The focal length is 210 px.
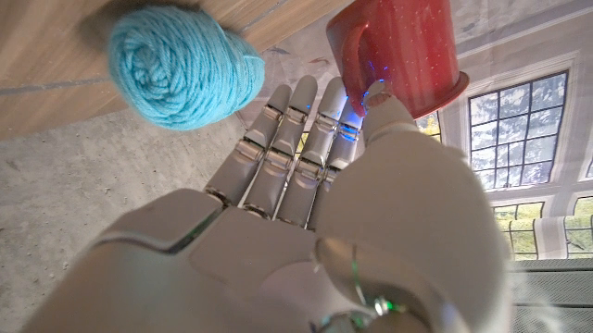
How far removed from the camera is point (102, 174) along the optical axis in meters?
0.425

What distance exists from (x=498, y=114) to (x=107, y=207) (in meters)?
0.903

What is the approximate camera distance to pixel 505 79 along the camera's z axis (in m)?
0.466

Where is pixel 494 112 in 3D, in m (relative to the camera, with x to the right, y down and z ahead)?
(0.472, -0.138, 0.501)

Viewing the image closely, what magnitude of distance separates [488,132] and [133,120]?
34.83 inches

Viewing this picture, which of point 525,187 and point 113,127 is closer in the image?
point 113,127

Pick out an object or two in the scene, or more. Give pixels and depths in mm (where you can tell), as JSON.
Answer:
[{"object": "yarn", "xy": [181, 68], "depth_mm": 171}, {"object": "red cup", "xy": [398, 51]}]

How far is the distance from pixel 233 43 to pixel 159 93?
15.2cm

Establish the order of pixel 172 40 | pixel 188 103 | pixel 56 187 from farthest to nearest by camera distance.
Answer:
pixel 56 187 → pixel 188 103 → pixel 172 40

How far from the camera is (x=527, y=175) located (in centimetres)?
54.9

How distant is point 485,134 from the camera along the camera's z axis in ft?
1.734

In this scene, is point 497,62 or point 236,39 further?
point 497,62

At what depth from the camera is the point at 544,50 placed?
429 mm

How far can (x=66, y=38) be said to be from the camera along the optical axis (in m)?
0.173

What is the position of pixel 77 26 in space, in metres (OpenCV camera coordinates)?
(-0.181, -0.111, 0.167)

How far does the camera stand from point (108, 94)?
0.347 metres

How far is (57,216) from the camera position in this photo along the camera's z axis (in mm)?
358

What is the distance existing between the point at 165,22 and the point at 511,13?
62.8cm
